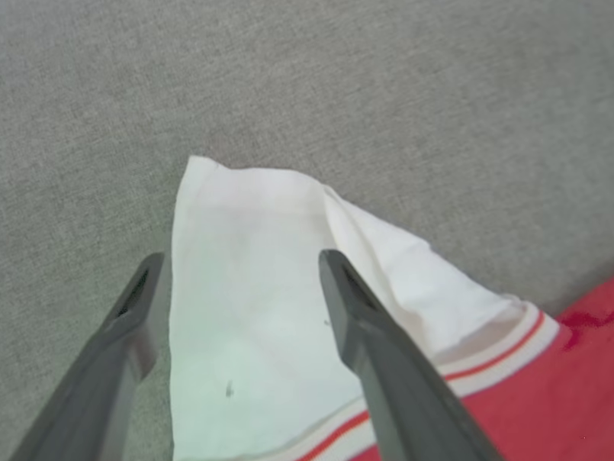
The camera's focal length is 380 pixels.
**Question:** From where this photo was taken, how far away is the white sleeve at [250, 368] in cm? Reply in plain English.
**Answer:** The estimated depth of the white sleeve at [250, 368] from the camera is 15.8 cm.

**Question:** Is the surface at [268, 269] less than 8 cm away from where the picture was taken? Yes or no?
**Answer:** no

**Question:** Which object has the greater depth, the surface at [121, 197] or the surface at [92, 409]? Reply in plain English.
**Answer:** Checking the surface at [121, 197] against the surface at [92, 409], the farther from the camera turns out to be the surface at [121, 197].

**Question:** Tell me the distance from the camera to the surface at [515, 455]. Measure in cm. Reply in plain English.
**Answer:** The depth at the surface at [515, 455] is 17.1 cm.

